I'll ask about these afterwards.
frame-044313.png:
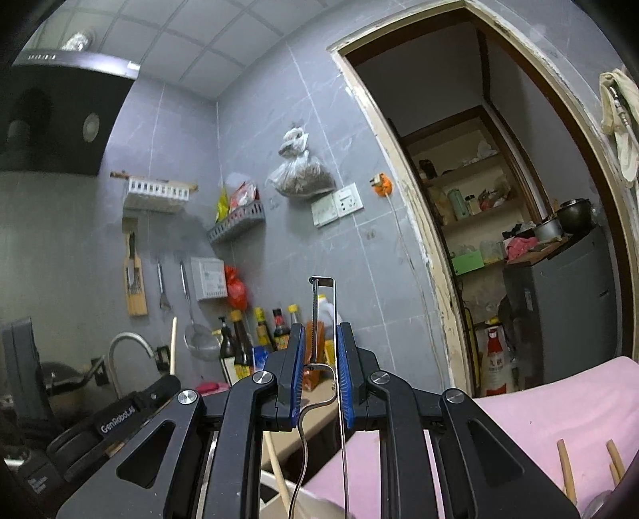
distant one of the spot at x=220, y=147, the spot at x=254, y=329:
The spot at x=220, y=147
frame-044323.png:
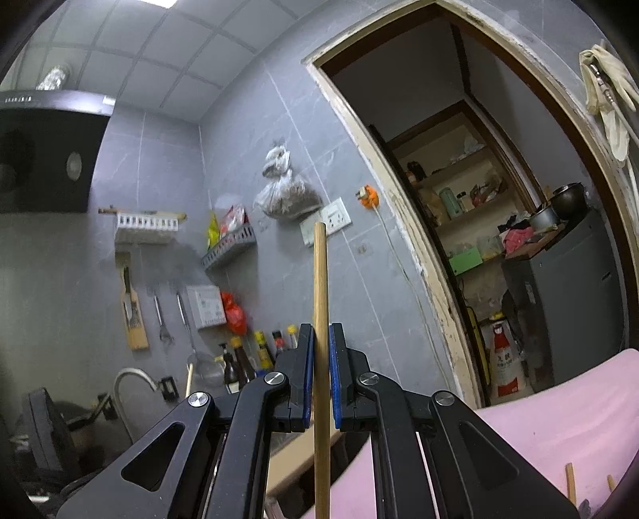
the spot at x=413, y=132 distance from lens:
1691 mm
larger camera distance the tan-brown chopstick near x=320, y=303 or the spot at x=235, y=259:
The spot at x=235, y=259
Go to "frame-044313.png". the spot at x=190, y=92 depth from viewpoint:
1042 mm
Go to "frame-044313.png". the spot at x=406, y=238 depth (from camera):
637 mm
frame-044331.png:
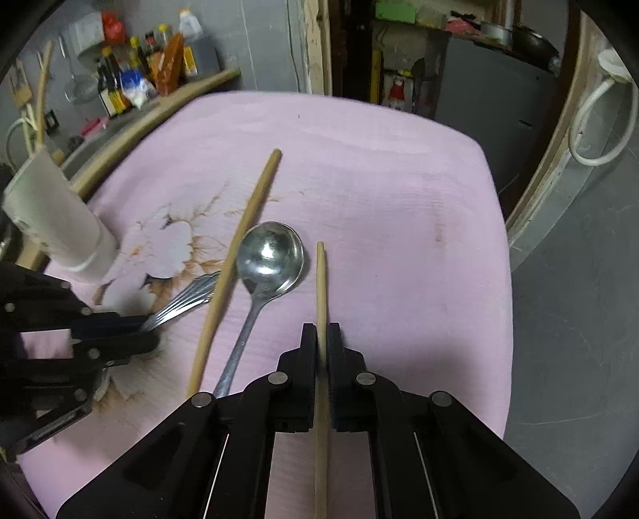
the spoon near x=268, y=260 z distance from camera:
139 mm
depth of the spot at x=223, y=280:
145 mm
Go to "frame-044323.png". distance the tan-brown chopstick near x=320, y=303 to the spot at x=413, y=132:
2076 mm
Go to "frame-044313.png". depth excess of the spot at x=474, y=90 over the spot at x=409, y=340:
671 mm
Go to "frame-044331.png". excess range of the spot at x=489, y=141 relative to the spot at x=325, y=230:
565 mm
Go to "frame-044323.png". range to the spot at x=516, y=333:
1099 mm
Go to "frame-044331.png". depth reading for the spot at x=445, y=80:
605 mm
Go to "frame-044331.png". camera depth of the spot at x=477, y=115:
664 mm
